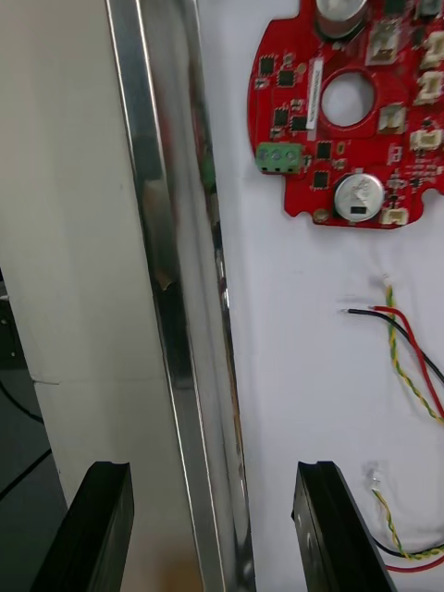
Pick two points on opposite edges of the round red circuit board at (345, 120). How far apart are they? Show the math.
Physical size: about 6.4 cm
Endpoints: (345, 41), (345, 226)
Size in pixels = 226 - 41 = 185 px
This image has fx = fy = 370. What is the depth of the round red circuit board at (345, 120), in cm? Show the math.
Distance from the camera = focal length * physical size / size in pixels = 370 * 6.4 / 185 = 12.8 cm
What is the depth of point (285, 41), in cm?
13.1
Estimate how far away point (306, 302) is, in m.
0.160
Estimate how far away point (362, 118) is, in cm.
13.4
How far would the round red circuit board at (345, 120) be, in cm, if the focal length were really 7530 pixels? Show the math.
Distance from the camera = focal length * physical size / size in pixels = 7530 * 6.4 / 185 = 260.5 cm
